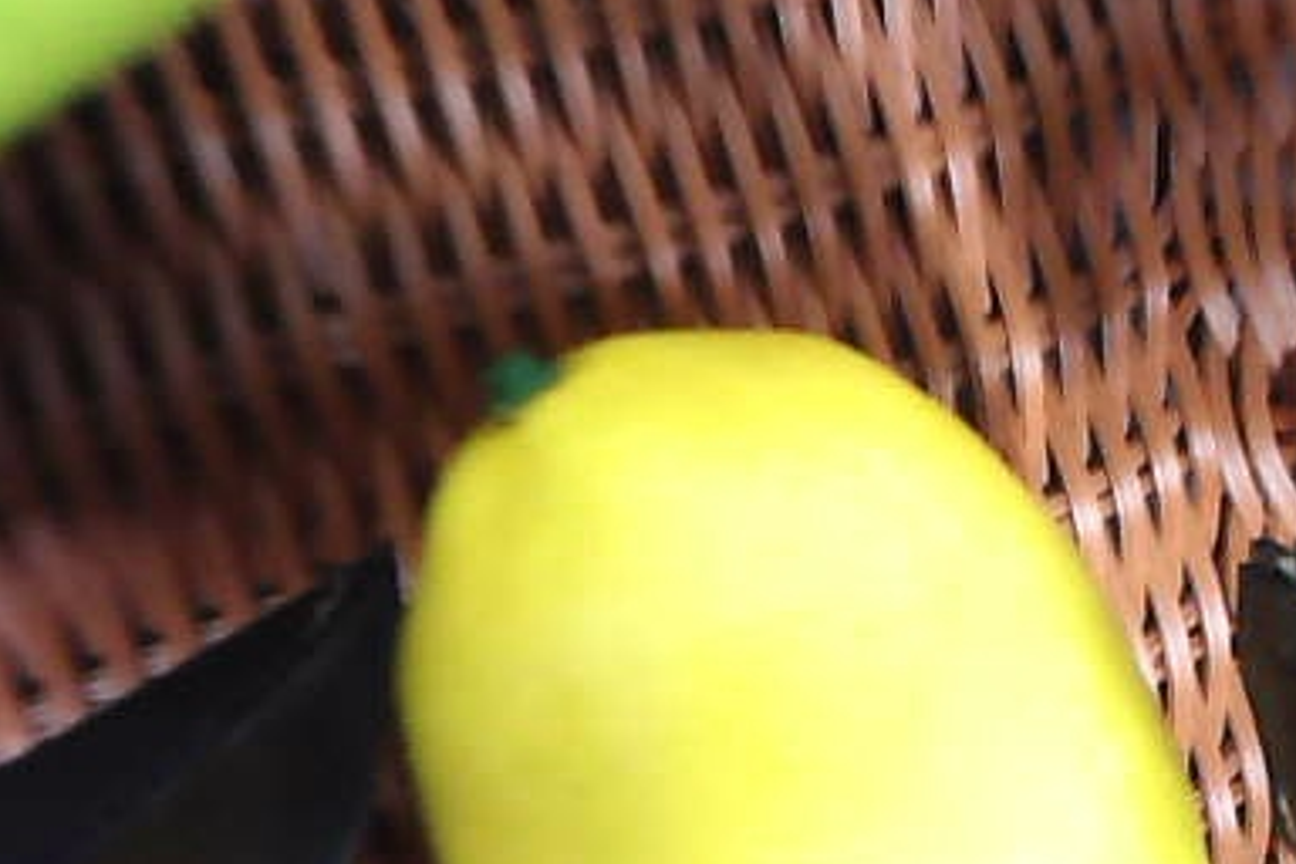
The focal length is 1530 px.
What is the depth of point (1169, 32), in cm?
15.8
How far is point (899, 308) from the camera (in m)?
0.16
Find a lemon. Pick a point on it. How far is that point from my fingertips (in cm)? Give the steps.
Where the fingertips would meet: at (824, 598), depth ≈ 13.3 cm
Lemon: at (801, 764), depth ≈ 10.5 cm
Ahead = object depth − fingertip depth = 10.5 − 13.3 = -2.8 cm
Right of the fingertips ≈ -0.2 cm
Down from the fingertips ≈ 0.6 cm
Straight-line distance = √(ahead² + right² + down²) = √((-2.8)² + (-0.2)² + 0.6²) = 2.9 cm
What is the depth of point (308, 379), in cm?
14.2
